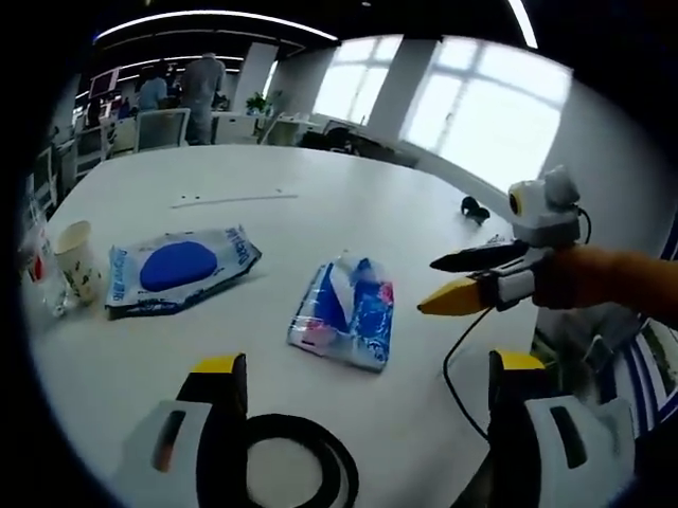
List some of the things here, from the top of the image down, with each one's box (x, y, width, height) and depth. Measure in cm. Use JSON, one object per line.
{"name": "green potted plant", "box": [246, 92, 21, 23], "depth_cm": 249.1}
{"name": "office chair", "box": [325, 127, 30, 28], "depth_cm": 236.7}
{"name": "small black object", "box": [461, 196, 29, 29], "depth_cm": 94.6}
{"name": "blue wet wipes pack", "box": [287, 256, 107, 115], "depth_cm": 20.9}

